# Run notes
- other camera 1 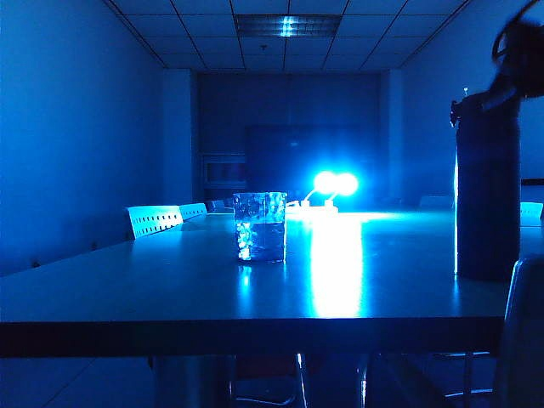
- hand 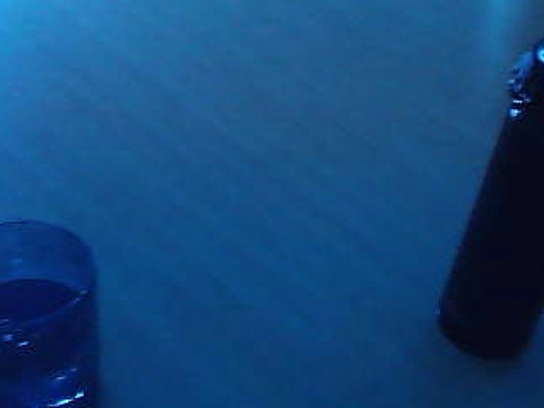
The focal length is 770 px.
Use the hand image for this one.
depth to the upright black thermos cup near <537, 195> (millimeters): 430
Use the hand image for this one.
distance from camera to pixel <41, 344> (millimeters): 378
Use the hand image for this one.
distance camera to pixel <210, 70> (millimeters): 761
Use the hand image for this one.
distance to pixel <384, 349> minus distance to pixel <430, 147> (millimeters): -193
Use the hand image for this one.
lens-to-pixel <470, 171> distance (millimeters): 673
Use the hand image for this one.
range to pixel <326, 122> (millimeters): 713
